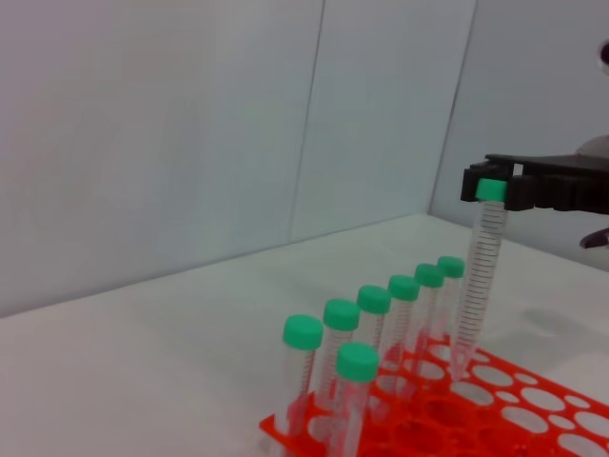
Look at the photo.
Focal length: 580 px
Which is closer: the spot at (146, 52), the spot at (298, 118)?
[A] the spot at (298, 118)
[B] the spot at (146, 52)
B

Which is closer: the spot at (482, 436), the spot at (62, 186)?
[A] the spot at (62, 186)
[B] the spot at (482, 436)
B

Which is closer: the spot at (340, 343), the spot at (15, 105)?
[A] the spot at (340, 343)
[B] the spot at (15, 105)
A

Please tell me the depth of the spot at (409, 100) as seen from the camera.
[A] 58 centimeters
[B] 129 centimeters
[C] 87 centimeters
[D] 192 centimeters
C

